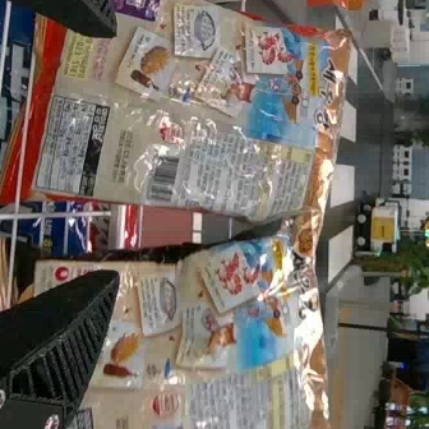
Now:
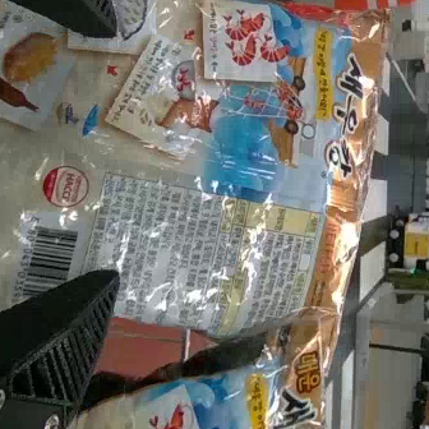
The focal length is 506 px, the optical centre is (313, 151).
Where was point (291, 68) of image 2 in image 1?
[295, 66]
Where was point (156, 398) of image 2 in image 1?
[223, 250]
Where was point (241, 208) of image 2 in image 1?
[267, 146]
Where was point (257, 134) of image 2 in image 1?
[276, 104]
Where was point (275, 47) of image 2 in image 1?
[285, 54]
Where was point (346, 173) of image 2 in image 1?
[326, 128]
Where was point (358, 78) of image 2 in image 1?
[333, 72]
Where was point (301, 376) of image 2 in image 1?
[302, 242]
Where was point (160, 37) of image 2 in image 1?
[222, 49]
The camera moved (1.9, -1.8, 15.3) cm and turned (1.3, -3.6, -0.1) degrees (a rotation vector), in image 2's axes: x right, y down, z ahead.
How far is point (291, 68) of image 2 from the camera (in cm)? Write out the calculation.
Same point in image 1: (295, 66)
Lens distortion: small
Corrected for the turn = (295, 66) rotated by (-1.3, 3.6, 0.1) degrees = (327, 78)
Disparity in x = 327 - 291 = 36 px
Pixels from centre = 327 - 313 = 14 px
Depth = (focal length · move right - pixels from centre · move ahead) / disparity = (506 · 1.9 - 14 · 15.3) / 36 = (961.4 - 214.2) / 36 = 747.2 / 36 = 20.8 cm
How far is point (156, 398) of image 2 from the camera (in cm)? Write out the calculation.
Same point in image 1: (223, 250)
Lens distortion: too large to triangulate
Estimated depth ≈ 18.6 cm
